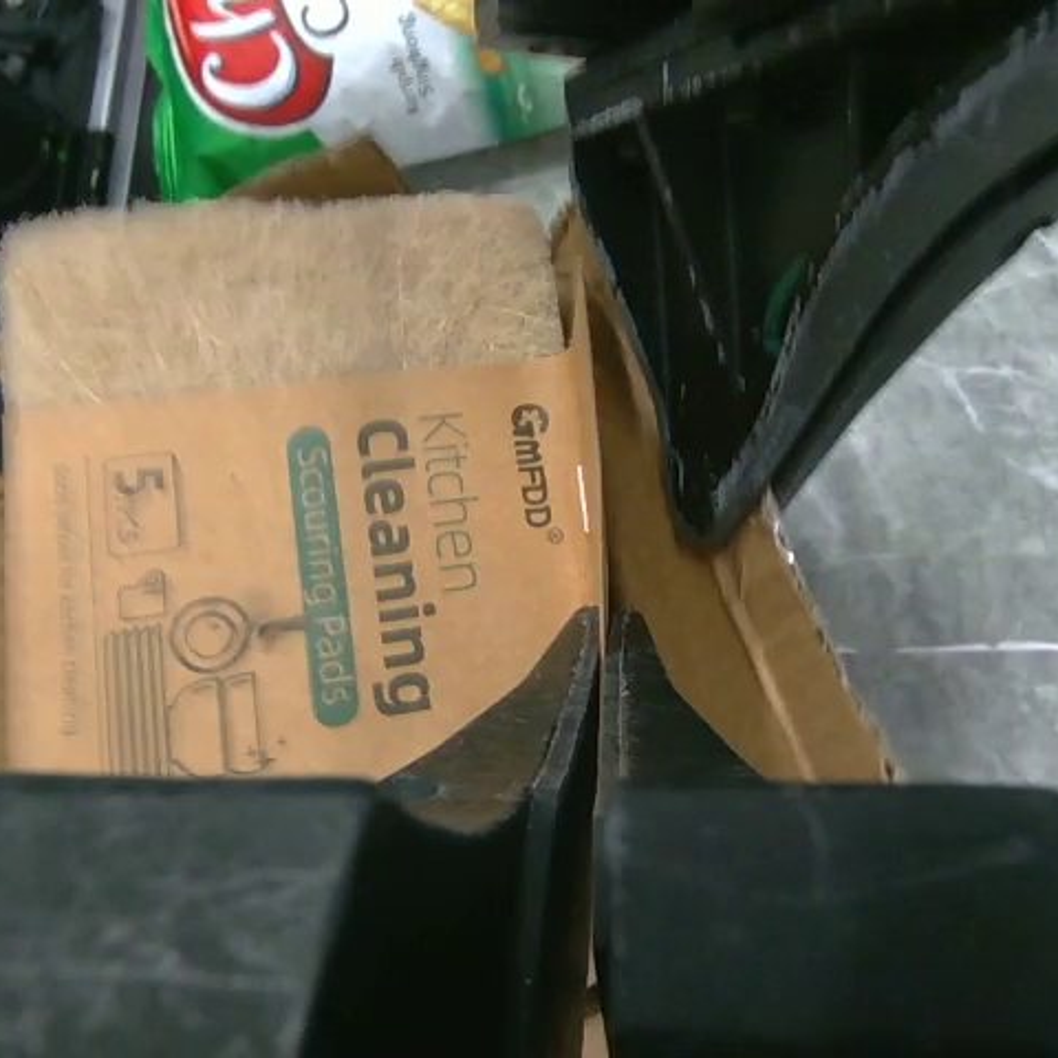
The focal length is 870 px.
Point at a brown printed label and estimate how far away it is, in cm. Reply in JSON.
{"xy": [272, 583], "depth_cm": 15.0}
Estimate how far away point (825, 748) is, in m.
0.15
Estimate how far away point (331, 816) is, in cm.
3.3
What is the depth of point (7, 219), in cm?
42.2
